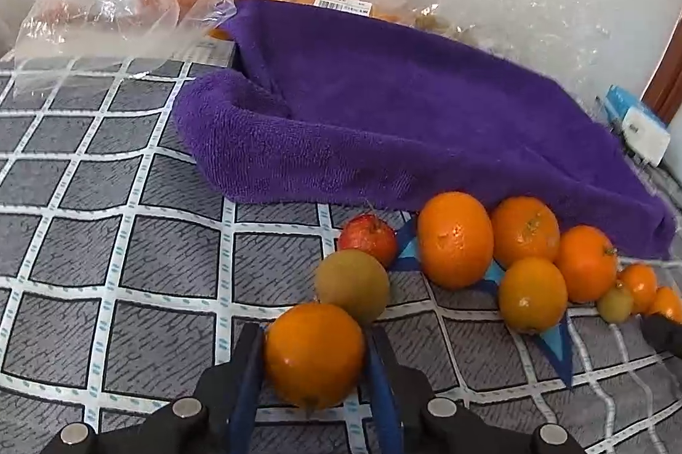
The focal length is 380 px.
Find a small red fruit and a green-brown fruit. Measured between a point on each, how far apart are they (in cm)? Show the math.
Small red fruit: pixel (367, 238), depth ~ 14.4 cm
Green-brown fruit: pixel (352, 286), depth ~ 12.6 cm
Offset across the image ~ 1.8 cm
Depth offset = 14.4 - 12.6 = 1.8 cm
Total distance = sqrt(offset across the image**2 + depth offset**2) = sqrt(1.8**2 + 1.8**2) = 2.5 cm
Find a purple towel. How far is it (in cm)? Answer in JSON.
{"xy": [398, 122], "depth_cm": 23.0}
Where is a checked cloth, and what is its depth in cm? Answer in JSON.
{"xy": [11, 257], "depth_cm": 11.9}
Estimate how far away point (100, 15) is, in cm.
21.9
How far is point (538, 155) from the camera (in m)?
0.25
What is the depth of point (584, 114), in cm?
28.8
